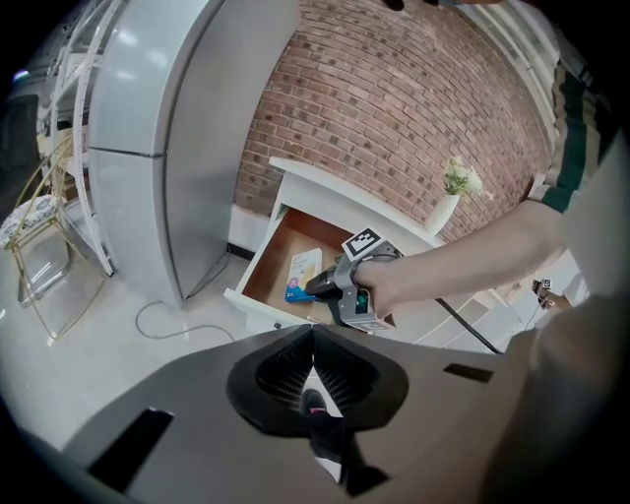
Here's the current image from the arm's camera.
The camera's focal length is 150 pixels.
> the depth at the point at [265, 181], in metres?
0.807 metres
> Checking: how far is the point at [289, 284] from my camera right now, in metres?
0.376 metres
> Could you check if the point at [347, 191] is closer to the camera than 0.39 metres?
Yes
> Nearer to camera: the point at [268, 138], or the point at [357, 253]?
The point at [357, 253]
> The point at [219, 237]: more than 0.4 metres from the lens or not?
Yes
